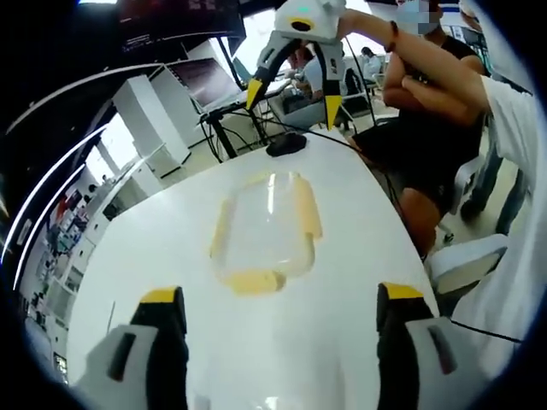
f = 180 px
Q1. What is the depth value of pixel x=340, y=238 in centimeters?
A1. 19.9

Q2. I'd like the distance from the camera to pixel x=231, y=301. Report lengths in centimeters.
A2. 18.7

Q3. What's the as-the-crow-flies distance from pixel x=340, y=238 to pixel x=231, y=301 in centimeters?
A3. 14.9

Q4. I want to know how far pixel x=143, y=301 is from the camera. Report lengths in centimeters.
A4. 6.6

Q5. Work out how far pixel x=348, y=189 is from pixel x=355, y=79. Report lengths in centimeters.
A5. 158.3

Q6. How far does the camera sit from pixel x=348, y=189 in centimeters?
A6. 25.2

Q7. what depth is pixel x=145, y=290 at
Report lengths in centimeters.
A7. 24.0

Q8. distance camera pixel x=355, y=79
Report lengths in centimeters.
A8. 122.8

